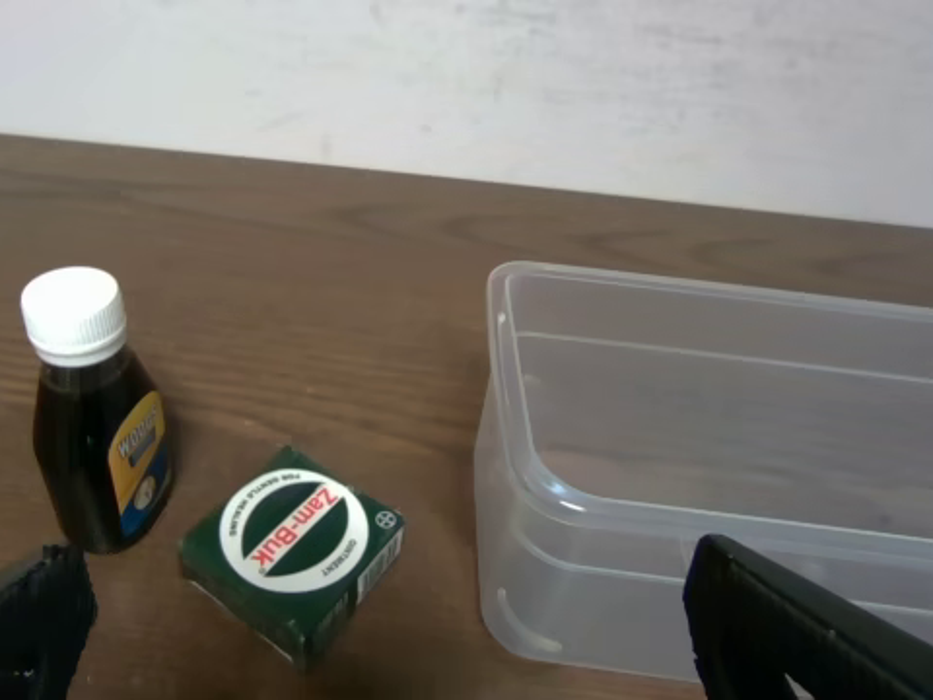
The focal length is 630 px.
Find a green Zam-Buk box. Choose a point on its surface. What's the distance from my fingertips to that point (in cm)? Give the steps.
Where the fingertips would meet: at (367, 575), depth ≈ 9.5 cm
Green Zam-Buk box: at (288, 553), depth ≈ 23.1 cm
Forward = object depth - fingertip depth = 23.1 - 9.5 = 13.6 cm
Right of the fingertips ≈ -3.0 cm
Down from the fingertips ≈ 4.0 cm
Distance = √(forward² + right² + down²) = √(13.6² + (-3.0)² + 4.0²) = 14.5 cm
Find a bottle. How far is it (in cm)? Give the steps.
Location: (103, 444)
Edges: (33, 425), (156, 390)
Size in the image = √((156 - 33)² + (425 - 390)²) = 128 px
True size ≈ 4.3 cm
Distance = focal length × true size / size in the image = 630 × 4.3 / 128 = 21.2 cm
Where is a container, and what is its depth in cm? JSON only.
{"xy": [764, 417], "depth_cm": 31.5}
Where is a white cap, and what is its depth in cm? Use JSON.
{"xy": [69, 300], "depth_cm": 20.1}
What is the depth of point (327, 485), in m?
0.26
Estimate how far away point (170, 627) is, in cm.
23.2
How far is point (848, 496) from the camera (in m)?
0.31
